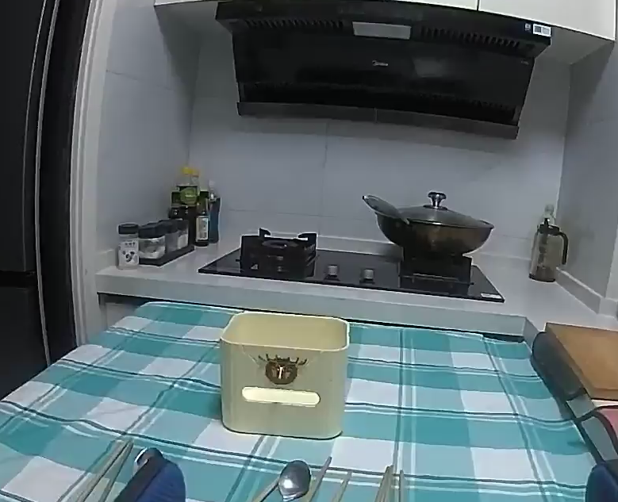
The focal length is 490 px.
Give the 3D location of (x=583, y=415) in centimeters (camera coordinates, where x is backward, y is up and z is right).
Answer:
(-55.2, -21.7, 36.6)

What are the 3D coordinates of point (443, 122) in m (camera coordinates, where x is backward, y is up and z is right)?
(-1.499, 0.424, 0.419)

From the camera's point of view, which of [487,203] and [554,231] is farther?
[487,203]

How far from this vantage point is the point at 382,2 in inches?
44.47

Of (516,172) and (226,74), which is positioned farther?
(226,74)

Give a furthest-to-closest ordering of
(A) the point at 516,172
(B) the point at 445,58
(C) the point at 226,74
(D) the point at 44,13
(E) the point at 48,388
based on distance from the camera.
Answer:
(C) the point at 226,74 > (A) the point at 516,172 > (B) the point at 445,58 > (D) the point at 44,13 > (E) the point at 48,388

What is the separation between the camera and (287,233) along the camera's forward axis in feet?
5.404

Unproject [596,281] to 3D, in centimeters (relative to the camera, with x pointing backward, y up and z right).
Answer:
(-108.4, -6.0, 72.7)

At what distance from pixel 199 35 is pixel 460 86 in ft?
2.926

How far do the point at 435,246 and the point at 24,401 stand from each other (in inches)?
38.46

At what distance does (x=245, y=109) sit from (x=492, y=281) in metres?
0.943

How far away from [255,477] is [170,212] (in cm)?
114.9

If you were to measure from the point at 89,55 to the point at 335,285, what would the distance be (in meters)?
0.812

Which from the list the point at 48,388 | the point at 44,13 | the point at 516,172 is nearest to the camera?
the point at 48,388

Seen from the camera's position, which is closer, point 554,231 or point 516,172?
point 554,231

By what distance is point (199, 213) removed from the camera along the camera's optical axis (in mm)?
1557

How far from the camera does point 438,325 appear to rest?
3.322ft

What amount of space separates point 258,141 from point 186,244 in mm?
430

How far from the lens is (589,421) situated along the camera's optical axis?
55.4cm

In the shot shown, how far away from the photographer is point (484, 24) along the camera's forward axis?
109.7 centimetres

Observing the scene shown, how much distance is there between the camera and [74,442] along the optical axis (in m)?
0.530

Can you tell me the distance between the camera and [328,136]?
157.2 centimetres

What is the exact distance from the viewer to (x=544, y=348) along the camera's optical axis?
2.635 feet
